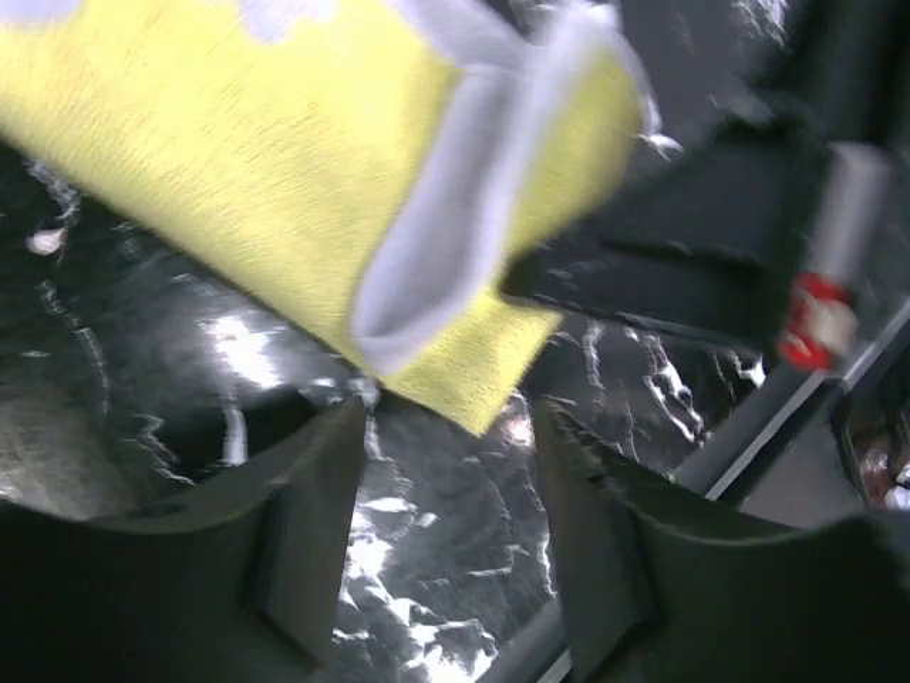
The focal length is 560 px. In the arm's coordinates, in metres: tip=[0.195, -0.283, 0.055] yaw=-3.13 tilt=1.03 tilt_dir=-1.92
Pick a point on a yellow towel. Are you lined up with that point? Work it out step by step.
Yellow towel: pixel (270, 155)
Spot straight below the gripper: (382, 410)
Offset right in the image: about -0.043 m
Offset up in the image: about 0.072 m
Image right, in the arm's axes = (cos(yaw), sin(yaw)) = (cos(-3.13), sin(-3.13)) = (-1.000, -0.012)
Image up, in the arm's axes = (-sin(yaw), cos(yaw)) = (0.012, -1.000)
Move = offset right * image right + offset up * image up = -0.043 * (-1.000, -0.012) + 0.072 * (0.012, -1.000) = (0.044, -0.071) m
New position = tip + move = (0.195, -0.283) + (0.044, -0.071) = (0.239, -0.354) m
Length of the move = sqrt(0.044^2 + (-0.071)^2) = 0.084 m
Lined up (within 0.02 m)? 0.084 >= 0.02, so no
